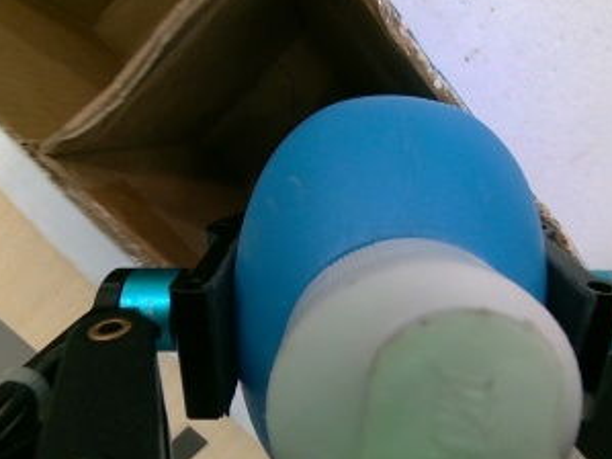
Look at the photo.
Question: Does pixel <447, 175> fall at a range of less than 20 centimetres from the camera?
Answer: Yes

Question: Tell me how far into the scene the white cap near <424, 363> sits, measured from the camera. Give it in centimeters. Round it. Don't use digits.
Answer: Five centimetres

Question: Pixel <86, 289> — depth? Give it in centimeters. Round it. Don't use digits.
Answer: Thirty-one centimetres

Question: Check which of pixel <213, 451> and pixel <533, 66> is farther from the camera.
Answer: Pixel <213, 451>

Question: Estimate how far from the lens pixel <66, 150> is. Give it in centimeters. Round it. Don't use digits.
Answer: Thirteen centimetres

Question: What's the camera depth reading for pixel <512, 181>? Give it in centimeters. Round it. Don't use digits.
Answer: Nine centimetres

